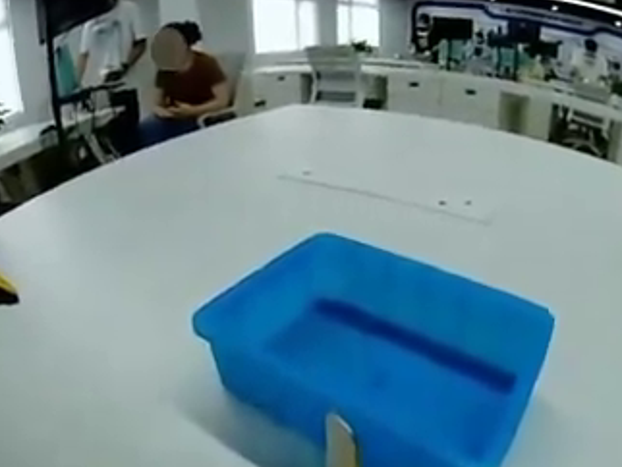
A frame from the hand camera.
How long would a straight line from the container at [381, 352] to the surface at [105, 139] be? That's roughly 2.287m.
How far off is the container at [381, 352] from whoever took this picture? That's 0.249m.
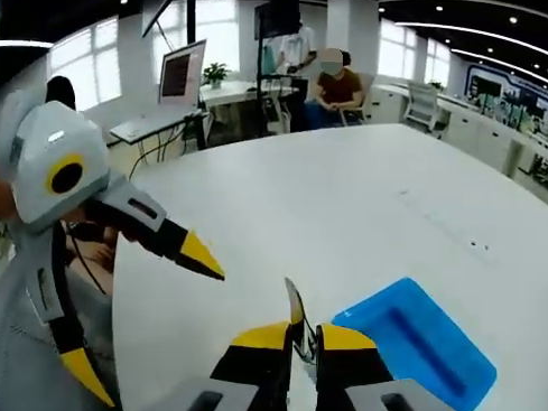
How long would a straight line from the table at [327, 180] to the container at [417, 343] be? That's roughly 0.396m.
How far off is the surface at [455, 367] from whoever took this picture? That's 0.155m.
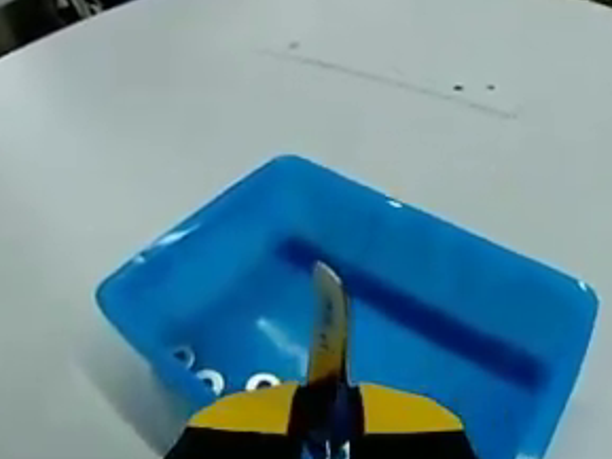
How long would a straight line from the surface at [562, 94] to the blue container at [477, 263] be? That's roughly 0.302m.
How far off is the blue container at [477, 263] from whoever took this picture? That's 0.183m.
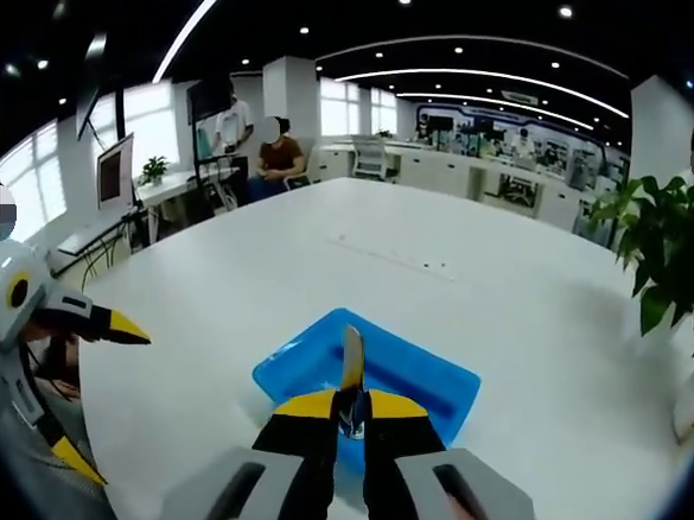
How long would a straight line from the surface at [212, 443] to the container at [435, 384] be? That's roughly 0.229m.
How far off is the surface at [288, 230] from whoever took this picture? That's 0.603m.
